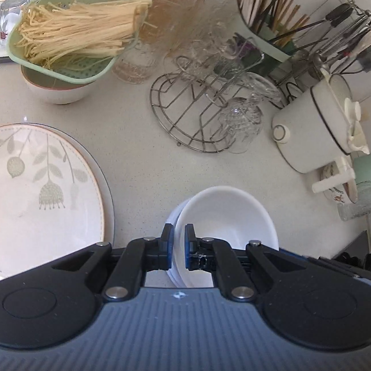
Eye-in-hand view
Point (341, 99) or the plate at (23, 199), which one's closer?
Answer:
plate at (23, 199)
Point (119, 242) or point (352, 241), which one's closer?
Answer:
point (119, 242)
Point (182, 128) or point (49, 219), which one's closer?
Answer:
point (49, 219)
Point (86, 184) or the bowl at (227, 219), which one's closer?
Answer:
point (86, 184)
Tell me the distance from the camera to point (6, 170). [cm] Digits only.
Answer:
16.8
